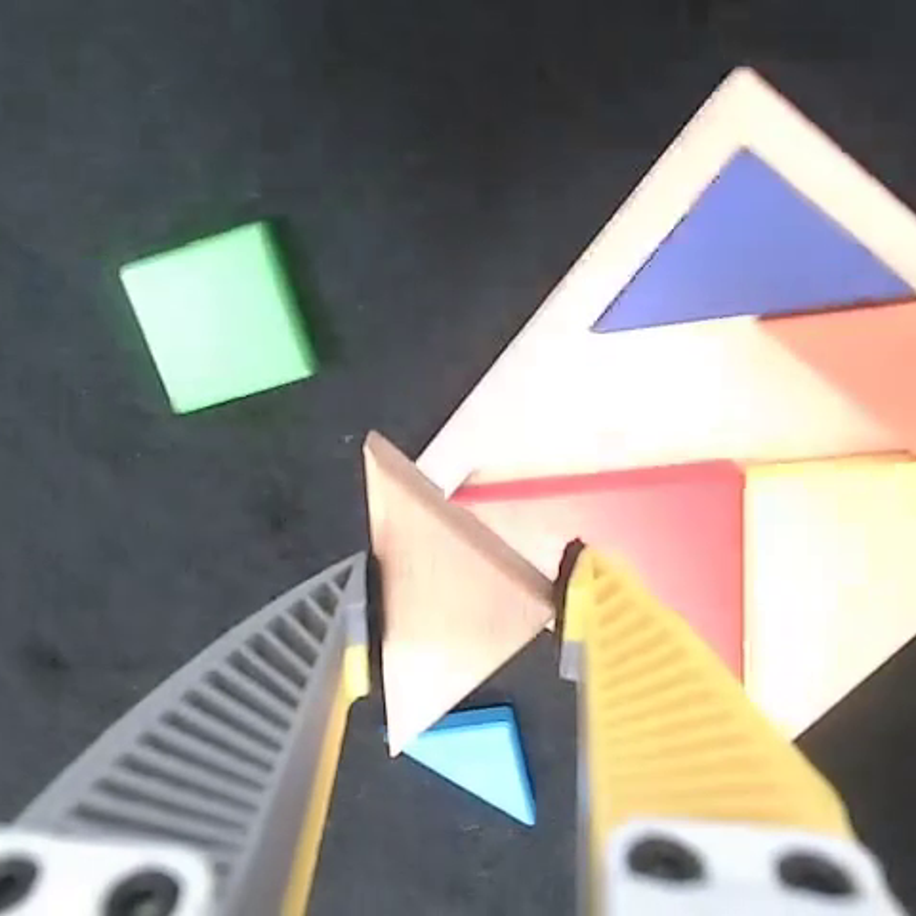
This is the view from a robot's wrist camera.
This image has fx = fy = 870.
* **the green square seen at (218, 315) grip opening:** 3.6 cm
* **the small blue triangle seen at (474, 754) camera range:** 22.9 cm
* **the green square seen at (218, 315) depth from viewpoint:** 19.4 cm
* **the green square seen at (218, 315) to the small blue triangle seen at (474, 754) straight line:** 13.0 cm
